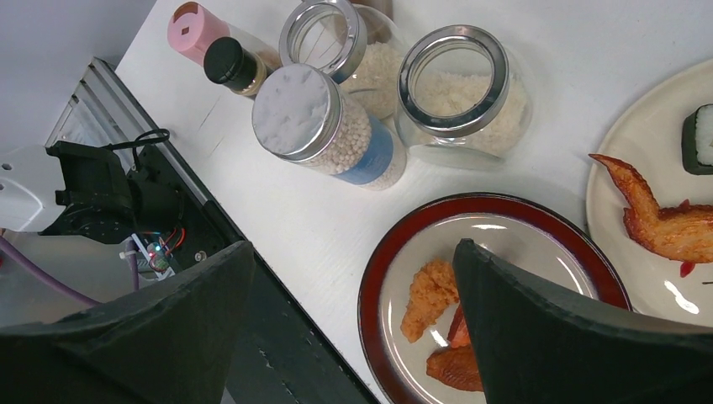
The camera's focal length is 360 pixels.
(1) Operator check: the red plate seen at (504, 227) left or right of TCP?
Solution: Right
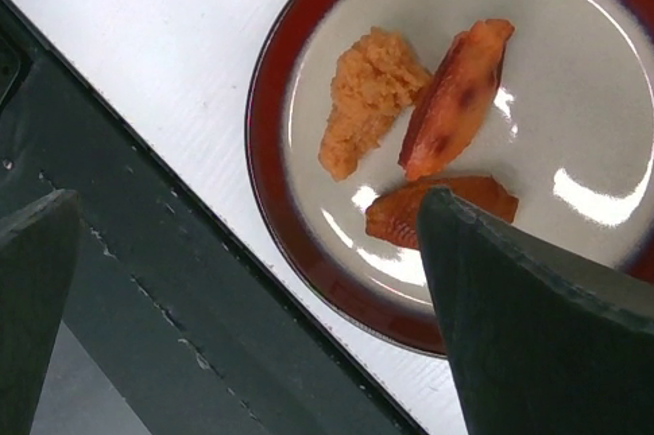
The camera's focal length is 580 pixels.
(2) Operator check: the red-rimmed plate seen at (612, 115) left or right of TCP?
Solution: Right
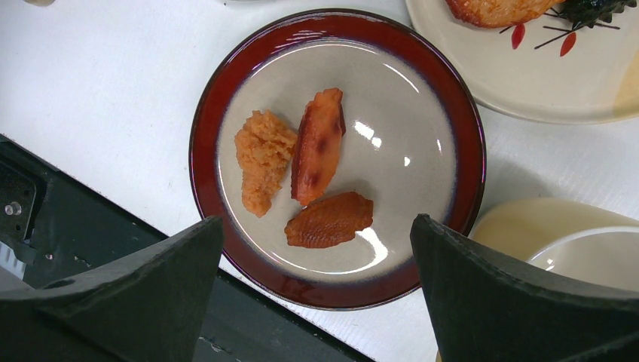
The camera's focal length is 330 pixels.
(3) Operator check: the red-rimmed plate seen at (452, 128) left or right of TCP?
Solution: Right
